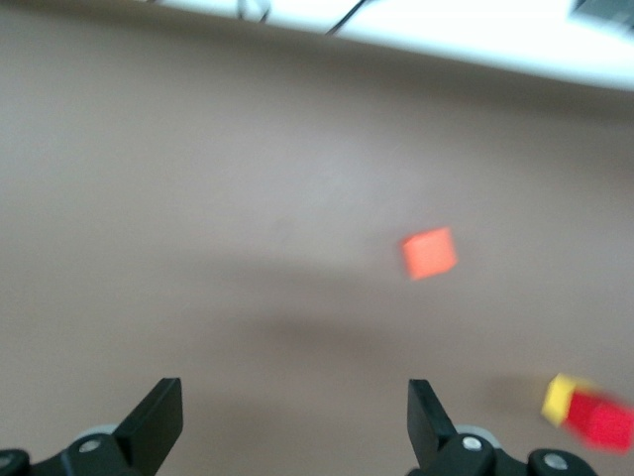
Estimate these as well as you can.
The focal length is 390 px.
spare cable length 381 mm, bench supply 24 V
Question: Range to the surface at [594, 163]? Use millimetres. Leave out the unit.
Answer: 514

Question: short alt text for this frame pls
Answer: Gripper above colored blocks on a plain surface

Question: depth of the surface at [168, 181]
Use millimetres. Leave out the unit.
Answer: 528

Question: From the camera's point of view, which is nearer: the red block at pixel [600, 422] or the yellow block at pixel [559, 399]?
Answer: red block

Question: What's the camera's distance to the surface at [35, 448]? Use millimetres. Leave out the unit.
Answer: 555

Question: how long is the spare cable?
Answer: 381 mm

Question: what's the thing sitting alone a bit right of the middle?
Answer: an orange-red block

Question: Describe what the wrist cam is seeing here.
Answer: Two black gripper fingers come in from the bottom edge over a plain grey-beige surface. An orange-red block sits on its own right of center, and a yellow block and a red one are next to each other at the lower right. The top edge is bright, with a few dark cable-like lines.

